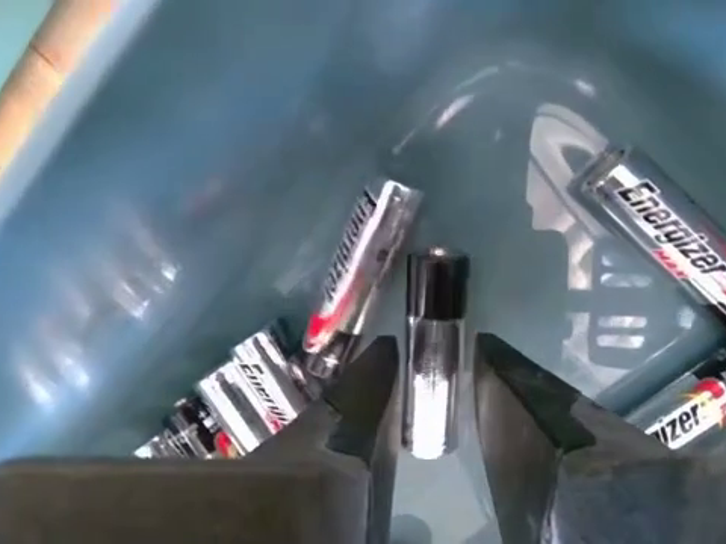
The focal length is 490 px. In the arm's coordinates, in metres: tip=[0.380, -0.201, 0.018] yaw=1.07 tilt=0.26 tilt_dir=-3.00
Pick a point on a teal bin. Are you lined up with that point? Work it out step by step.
Teal bin: at (150, 242)
Going straight down, the gripper lands at: (428, 356)
Error right in the picture ≈ -0.079 m
Error up in the picture ≈ 0.023 m
Picture right, in the arm's axes = (cos(yaw), sin(yaw)) = (cos(1.07), sin(1.07)) = (0.480, 0.877)
Picture up, in the arm's axes = (-sin(yaw), cos(yaw)) = (-0.877, 0.480)
Move = error right × picture right + error up × picture up = -0.079 × (0.480, 0.877) + 0.023 × (-0.877, 0.480) = (-0.058, -0.058) m
New position = tip + move = (0.380, -0.201) + (-0.058, -0.058) = (0.322, -0.259) m
Length of the move = √((-0.058)² + (-0.058)²) = 0.082 m
Lined up (within 0.02 m)? 0.082 ≥ 0.02, so no
